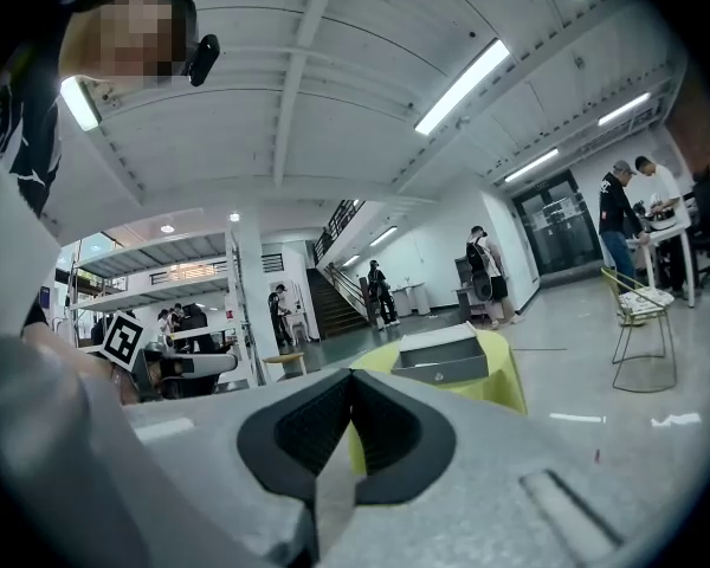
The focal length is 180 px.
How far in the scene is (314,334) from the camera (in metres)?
4.009

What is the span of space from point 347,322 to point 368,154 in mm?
3504

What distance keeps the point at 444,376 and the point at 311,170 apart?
9.223 ft

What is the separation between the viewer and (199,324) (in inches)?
78.94

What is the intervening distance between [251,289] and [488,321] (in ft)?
12.380

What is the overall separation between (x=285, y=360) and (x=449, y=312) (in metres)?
3.264

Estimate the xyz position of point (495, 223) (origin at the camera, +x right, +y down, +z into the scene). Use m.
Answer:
(2.657, -1.153, 2.788)

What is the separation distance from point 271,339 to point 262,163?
218.4 centimetres

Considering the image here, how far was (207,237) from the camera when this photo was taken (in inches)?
55.41

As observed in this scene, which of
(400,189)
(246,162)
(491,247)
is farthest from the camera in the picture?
(400,189)

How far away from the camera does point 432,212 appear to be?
150.36 inches

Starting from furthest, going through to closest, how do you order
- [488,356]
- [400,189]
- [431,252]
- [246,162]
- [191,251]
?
[431,252] > [400,189] > [246,162] > [191,251] > [488,356]

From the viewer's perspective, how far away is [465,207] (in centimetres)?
311.7

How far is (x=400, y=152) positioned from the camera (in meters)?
2.269

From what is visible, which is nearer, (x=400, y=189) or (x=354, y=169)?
(x=354, y=169)

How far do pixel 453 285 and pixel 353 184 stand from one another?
293.1cm

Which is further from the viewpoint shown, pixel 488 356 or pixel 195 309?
pixel 195 309

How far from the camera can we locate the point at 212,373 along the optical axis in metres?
0.192

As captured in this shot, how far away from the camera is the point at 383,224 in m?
4.792

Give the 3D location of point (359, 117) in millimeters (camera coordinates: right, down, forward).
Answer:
(46, -1884, 1593)

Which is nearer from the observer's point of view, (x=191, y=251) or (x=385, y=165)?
(x=191, y=251)

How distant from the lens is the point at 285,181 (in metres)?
2.246

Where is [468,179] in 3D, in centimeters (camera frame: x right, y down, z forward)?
(225.4, -208.8, 292.2)
